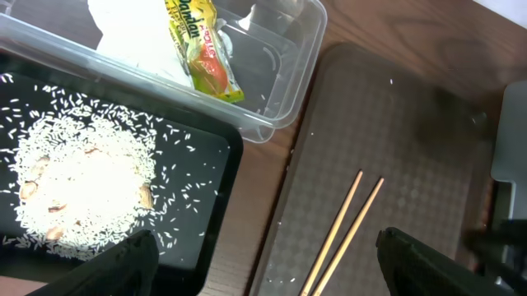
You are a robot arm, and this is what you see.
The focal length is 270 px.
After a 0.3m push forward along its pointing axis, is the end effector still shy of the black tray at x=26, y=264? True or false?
false
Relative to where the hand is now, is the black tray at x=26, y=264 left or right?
For the black tray at x=26, y=264, it's left.
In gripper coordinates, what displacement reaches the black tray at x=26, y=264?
It's 0.234m left, 0.145m down and 0.113m forward in the gripper's frame.
